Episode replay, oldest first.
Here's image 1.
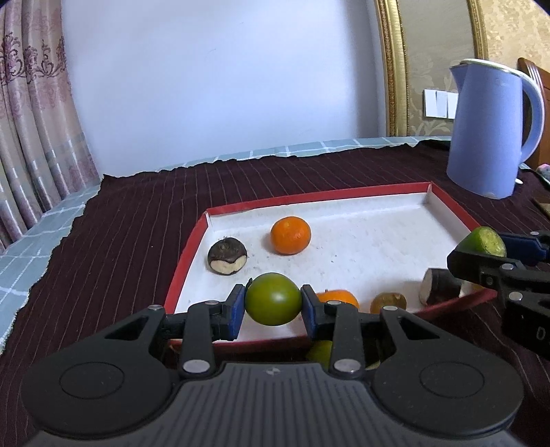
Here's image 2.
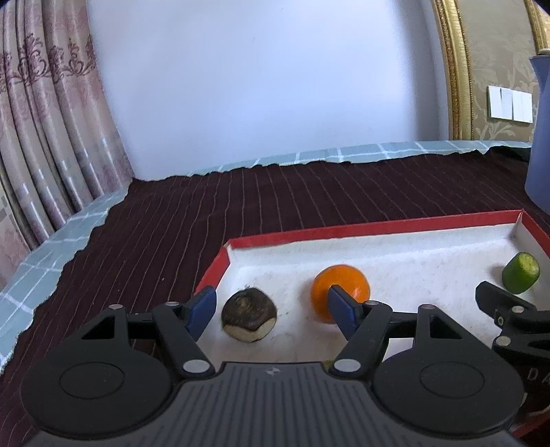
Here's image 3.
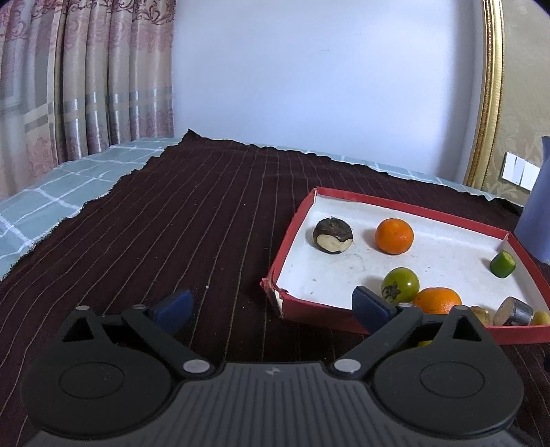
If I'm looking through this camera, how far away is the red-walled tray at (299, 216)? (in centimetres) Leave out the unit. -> 26.5
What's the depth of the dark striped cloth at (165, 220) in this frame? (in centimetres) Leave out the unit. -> 29.4
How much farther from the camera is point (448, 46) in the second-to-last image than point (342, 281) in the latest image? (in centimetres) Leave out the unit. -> 17.3
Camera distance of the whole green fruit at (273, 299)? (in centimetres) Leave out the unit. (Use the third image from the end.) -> 12.8
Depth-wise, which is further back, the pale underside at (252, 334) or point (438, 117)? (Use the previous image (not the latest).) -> point (438, 117)
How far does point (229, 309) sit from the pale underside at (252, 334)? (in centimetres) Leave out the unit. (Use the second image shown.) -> 2.7
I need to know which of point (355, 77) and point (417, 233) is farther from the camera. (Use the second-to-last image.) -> point (355, 77)
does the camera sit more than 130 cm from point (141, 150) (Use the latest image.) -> nope
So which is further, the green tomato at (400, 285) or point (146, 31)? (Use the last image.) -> point (146, 31)
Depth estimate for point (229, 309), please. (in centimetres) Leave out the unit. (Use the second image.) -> 18.4
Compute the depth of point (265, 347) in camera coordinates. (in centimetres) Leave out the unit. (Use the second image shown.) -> 17.5
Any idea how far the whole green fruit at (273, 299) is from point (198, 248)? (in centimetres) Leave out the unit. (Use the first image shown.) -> 17.9
